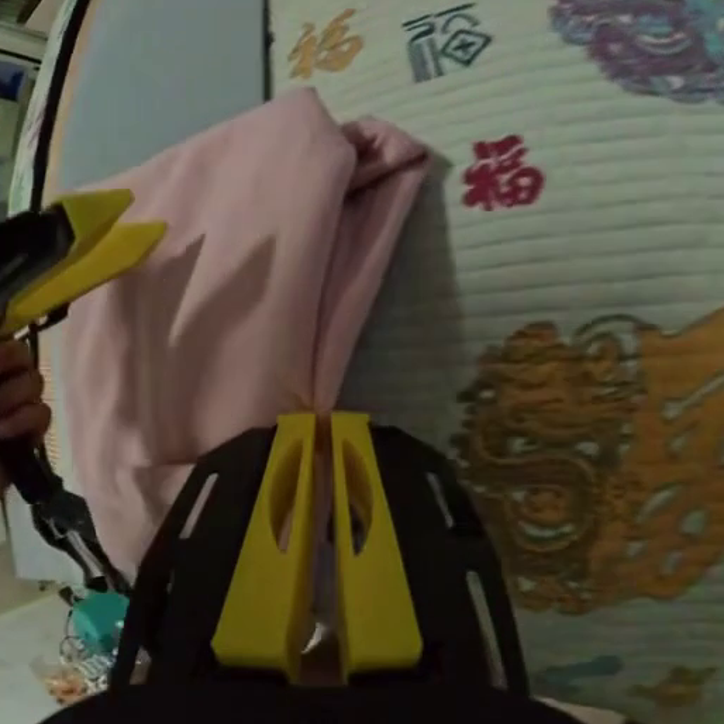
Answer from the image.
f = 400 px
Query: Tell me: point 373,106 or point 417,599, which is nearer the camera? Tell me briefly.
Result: Point 417,599, by the look of it.
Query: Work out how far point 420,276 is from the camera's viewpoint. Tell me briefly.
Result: I'd estimate 8.5 in.
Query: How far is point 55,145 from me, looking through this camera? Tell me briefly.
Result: That's 18.1 in.
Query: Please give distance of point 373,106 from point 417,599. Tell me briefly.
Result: It's about 10.2 in.
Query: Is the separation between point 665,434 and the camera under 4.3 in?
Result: no
